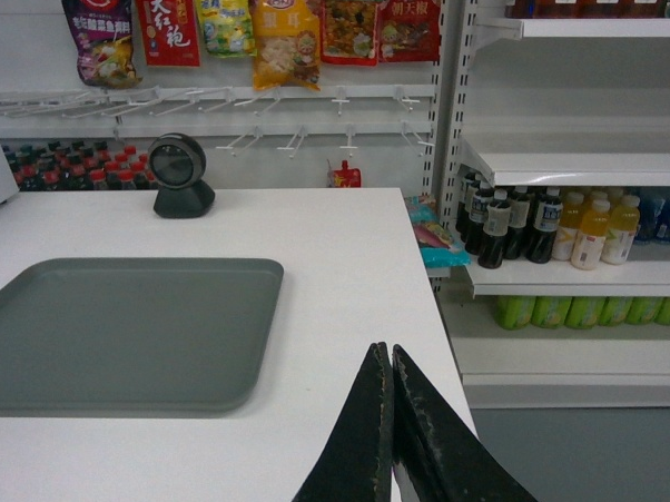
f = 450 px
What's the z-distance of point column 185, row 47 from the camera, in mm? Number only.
1104

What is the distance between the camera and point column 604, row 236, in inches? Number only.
42.8

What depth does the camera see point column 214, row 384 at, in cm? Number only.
42.2

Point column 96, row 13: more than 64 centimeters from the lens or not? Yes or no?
Yes.

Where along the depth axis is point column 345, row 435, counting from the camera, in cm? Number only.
7.1

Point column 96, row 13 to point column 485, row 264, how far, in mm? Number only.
1129

